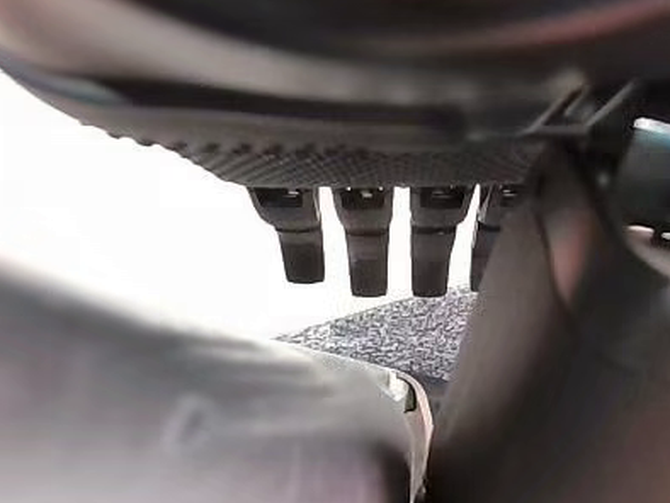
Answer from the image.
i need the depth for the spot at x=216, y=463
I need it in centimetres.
Close to 6.5 cm.
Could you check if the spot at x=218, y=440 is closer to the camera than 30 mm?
no
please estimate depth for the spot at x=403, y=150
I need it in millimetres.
Approximately 72 mm.
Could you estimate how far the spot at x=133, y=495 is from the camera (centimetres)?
About 5.7 cm.
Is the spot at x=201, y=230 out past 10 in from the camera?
yes
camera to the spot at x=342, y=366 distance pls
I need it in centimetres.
10.6 cm from the camera.
